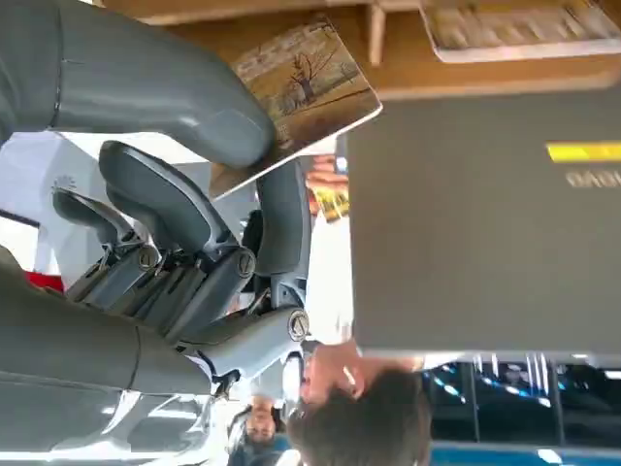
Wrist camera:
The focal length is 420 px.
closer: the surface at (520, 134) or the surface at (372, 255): The surface at (372, 255).
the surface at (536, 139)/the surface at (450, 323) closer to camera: The surface at (450, 323).
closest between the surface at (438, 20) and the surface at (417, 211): The surface at (438, 20).
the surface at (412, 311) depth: 10 inches.
